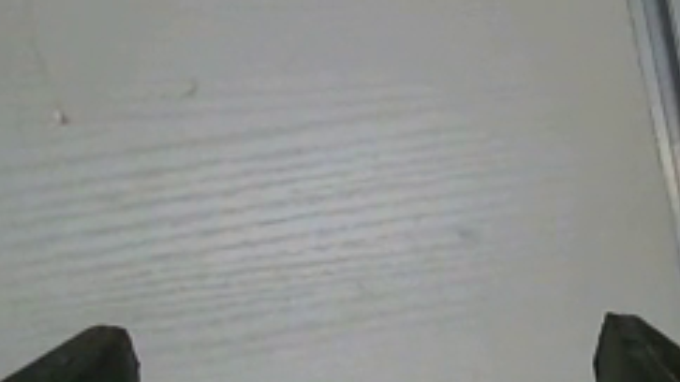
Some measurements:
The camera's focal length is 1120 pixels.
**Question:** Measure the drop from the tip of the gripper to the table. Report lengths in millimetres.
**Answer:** The fingertips are 168 mm off the table.

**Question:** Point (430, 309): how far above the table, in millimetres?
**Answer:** Measured up from the table, point (430, 309) is at 0 mm.

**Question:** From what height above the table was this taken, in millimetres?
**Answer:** The camera is 316 mm above the table.

